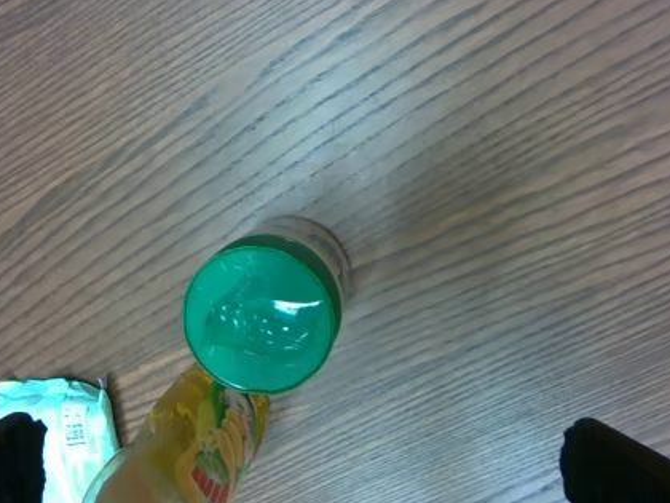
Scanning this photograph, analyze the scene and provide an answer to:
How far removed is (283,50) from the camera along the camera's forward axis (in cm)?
27.1

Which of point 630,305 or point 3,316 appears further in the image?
point 3,316

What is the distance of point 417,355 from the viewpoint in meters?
0.297

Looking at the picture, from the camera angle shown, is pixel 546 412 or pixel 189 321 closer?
pixel 189 321

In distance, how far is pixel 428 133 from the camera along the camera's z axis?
273 mm

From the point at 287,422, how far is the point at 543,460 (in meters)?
0.151

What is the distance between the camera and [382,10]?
263mm

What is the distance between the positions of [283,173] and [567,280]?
6.43 inches

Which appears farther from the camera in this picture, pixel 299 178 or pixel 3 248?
pixel 3 248

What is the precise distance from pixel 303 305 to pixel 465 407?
14.4 cm

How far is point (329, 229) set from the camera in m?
0.287

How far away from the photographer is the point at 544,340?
11.37 inches

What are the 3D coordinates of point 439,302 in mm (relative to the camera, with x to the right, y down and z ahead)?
(58, 28, 290)

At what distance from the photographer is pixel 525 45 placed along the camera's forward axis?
26.0 centimetres

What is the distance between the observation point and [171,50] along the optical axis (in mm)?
275

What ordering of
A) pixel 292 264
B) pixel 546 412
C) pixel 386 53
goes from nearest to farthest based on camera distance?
pixel 292 264 → pixel 386 53 → pixel 546 412

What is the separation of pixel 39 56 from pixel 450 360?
28.8 cm

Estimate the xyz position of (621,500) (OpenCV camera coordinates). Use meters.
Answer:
(0.043, 0.038, 0.079)

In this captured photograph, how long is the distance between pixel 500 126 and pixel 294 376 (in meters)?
0.163

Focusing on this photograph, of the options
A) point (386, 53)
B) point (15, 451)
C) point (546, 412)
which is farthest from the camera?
point (546, 412)

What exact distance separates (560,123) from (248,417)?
225 mm

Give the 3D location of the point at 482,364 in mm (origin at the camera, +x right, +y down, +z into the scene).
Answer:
(83, 64, 295)

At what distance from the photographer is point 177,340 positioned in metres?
0.308
